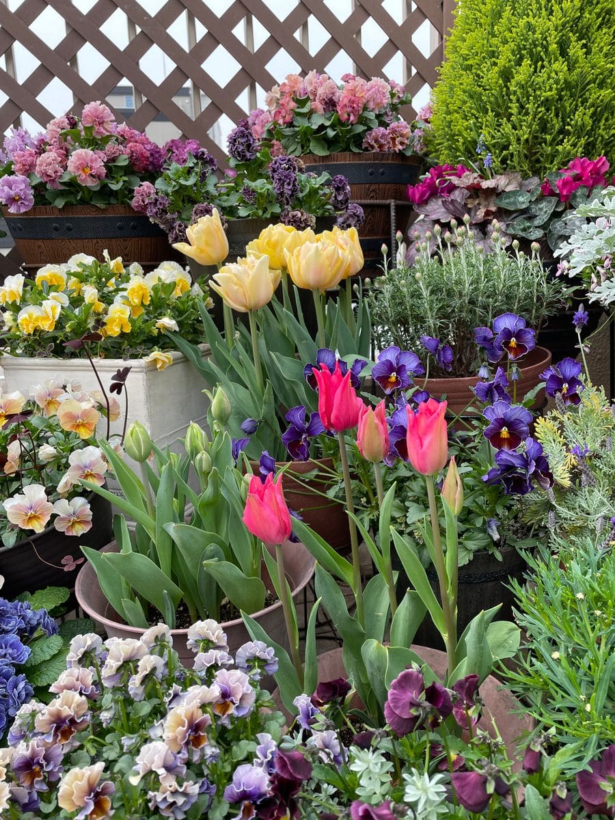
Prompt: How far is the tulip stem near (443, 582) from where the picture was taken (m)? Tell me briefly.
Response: The depth is 0.93 meters.

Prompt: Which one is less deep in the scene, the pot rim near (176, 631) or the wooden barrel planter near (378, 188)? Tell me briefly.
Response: The pot rim is closer.

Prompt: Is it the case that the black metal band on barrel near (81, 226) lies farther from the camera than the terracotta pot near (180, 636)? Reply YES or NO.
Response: YES

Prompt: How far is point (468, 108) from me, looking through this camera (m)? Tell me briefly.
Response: Approximately 2.05 meters.

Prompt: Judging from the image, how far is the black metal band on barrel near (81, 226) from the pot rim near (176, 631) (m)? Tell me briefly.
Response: Around 1.15 meters.

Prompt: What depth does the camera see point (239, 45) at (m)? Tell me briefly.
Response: Its depth is about 2.60 meters.

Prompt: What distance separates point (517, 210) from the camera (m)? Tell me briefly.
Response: Around 1.95 meters.

